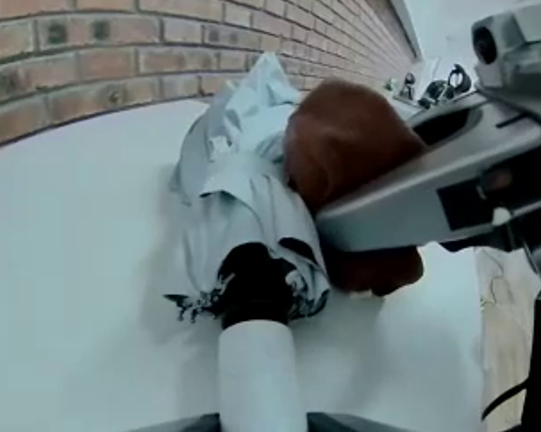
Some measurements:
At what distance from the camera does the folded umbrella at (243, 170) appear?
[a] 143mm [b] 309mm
[a]
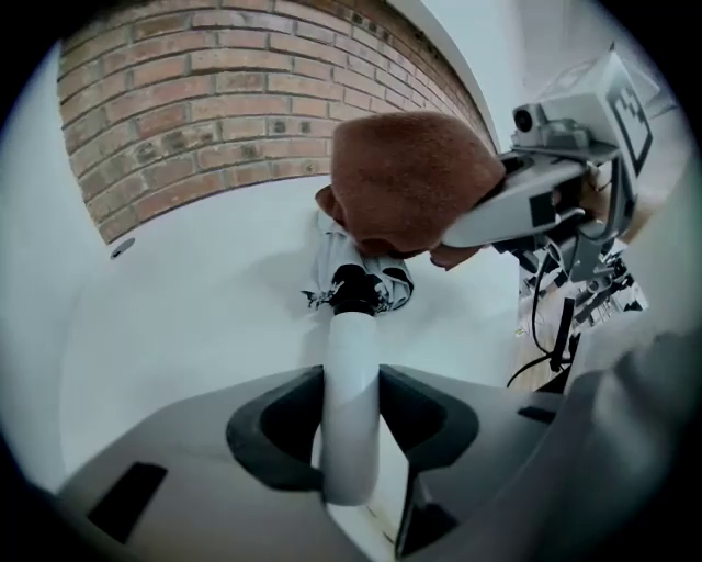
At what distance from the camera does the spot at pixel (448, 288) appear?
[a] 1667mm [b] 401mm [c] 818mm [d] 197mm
[d]
